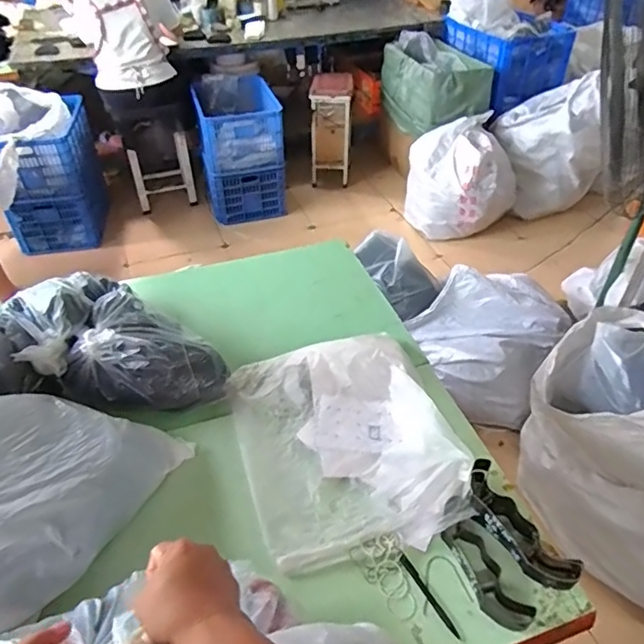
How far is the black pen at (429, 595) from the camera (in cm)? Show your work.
Edges: (401, 555), (460, 639)
True size across the line of sight ≈ 15.2 cm
Size in the image = √((460 − 401)² + (639 − 555)²) = 103 px
Focal length ≈ 540 px
Distance from the camera = focal length × true size ÷ size in the image = 540 × 15.2 ÷ 103 = 79.7 cm
